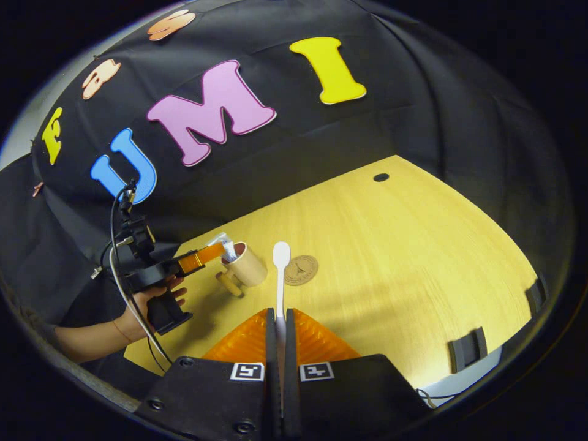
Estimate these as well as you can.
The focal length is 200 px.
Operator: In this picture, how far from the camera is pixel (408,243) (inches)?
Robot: around 13.6 in
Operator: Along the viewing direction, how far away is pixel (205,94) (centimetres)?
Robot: around 44.1 cm
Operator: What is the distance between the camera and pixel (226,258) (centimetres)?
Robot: around 40.6 cm
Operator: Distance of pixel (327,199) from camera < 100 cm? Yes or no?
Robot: yes
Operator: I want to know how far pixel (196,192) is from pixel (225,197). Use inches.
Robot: around 4.7 in
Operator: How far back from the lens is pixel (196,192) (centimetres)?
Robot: around 67.6 cm
